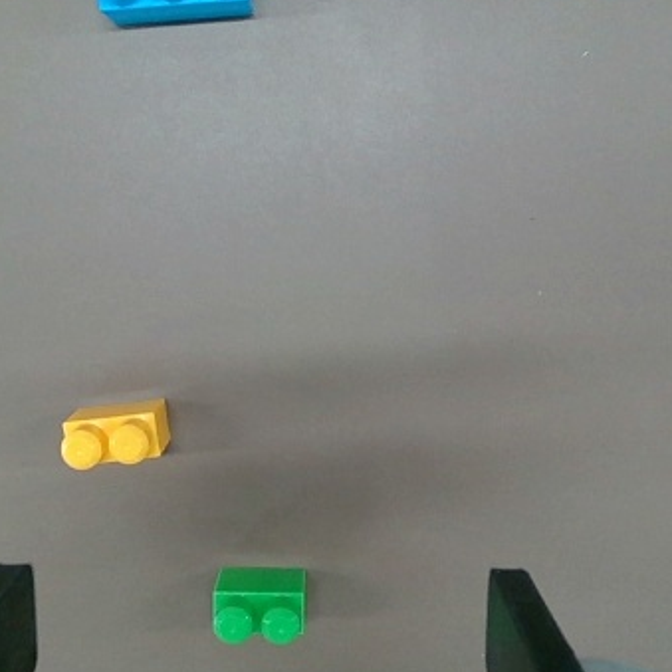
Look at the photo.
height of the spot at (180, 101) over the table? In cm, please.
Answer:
0.0
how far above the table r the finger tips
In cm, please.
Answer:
37.9
